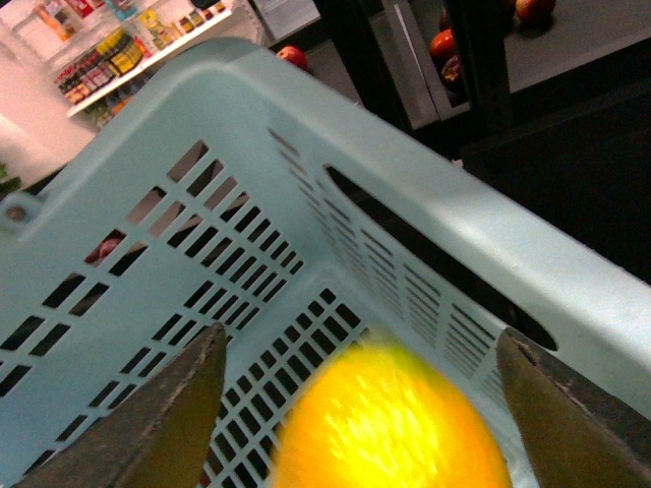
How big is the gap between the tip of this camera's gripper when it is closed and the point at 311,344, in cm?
24.7

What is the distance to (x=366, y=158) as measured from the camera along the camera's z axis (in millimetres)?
147

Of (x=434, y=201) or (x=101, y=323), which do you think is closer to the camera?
(x=434, y=201)

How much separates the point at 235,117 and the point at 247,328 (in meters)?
0.188

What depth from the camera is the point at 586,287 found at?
108 mm

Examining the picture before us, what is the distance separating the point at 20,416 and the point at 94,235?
0.396 feet

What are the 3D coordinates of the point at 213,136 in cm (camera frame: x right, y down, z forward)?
(-6.2, -6.1, 22.1)

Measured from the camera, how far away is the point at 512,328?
9.9cm

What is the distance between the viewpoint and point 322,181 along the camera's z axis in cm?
20.3

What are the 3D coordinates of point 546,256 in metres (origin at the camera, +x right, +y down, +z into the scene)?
(0.063, 0.002, 0.114)

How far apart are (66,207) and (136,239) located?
4.0 centimetres

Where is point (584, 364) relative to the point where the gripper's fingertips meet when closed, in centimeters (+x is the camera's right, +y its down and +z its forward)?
(6.8, 1.1, 1.8)

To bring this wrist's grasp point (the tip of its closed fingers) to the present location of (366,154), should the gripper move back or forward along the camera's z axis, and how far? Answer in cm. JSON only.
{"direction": "forward", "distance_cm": 4.7}

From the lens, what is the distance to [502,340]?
0.325ft

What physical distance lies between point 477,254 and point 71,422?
0.891 ft

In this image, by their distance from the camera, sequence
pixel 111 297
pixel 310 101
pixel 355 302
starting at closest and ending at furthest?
pixel 310 101, pixel 111 297, pixel 355 302

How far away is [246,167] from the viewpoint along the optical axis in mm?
243

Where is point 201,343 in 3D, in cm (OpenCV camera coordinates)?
(-2.7, 2.1, 8.9)

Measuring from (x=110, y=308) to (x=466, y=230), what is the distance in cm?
21.1

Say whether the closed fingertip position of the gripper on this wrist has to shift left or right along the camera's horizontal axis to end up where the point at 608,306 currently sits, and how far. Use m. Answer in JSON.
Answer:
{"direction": "right", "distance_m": 0.066}

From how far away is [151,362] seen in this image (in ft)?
0.919

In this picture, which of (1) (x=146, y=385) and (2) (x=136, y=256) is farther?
(2) (x=136, y=256)

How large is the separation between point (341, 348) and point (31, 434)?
0.212m

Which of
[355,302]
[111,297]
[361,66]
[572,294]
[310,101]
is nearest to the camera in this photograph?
[572,294]

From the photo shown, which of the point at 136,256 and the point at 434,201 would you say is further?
the point at 136,256

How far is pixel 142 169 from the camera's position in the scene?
0.681 ft

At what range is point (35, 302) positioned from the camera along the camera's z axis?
8.13 inches
